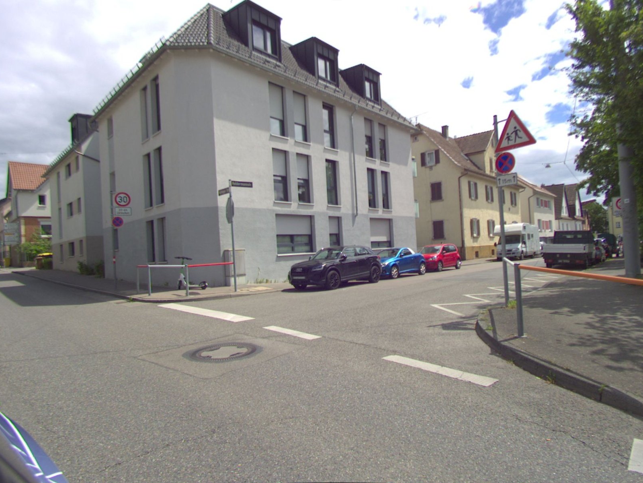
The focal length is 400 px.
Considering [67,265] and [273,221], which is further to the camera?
[67,265]

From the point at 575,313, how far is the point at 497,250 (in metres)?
27.7

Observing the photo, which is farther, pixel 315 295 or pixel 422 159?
pixel 422 159

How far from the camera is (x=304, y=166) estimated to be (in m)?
19.3

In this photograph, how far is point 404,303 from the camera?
966 centimetres

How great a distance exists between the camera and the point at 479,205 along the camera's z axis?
117ft

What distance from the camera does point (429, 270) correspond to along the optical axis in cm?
2089

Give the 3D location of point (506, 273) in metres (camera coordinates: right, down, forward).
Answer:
(8.14, 1.38, 17.28)

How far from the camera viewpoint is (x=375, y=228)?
23.4m

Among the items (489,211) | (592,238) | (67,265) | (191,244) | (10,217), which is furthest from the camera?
(10,217)

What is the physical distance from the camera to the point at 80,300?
14902 millimetres

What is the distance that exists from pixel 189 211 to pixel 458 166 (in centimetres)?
2422

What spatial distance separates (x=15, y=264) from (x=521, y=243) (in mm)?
54076

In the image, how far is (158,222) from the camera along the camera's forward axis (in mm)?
17045

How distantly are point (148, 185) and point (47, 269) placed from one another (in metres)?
24.5

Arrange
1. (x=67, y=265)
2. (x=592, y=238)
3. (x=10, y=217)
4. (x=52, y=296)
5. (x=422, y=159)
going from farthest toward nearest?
(x=10, y=217) > (x=422, y=159) > (x=67, y=265) > (x=592, y=238) > (x=52, y=296)

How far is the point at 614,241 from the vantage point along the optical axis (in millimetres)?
30223

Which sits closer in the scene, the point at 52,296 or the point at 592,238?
the point at 52,296

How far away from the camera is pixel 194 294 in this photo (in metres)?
13.7

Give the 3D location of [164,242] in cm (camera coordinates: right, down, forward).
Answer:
(-650, 6, 1696)

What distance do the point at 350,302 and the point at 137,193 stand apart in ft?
40.8

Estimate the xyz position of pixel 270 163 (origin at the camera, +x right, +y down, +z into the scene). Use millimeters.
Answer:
(-2175, -3269, 17356)

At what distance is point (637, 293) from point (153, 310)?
11.6 meters
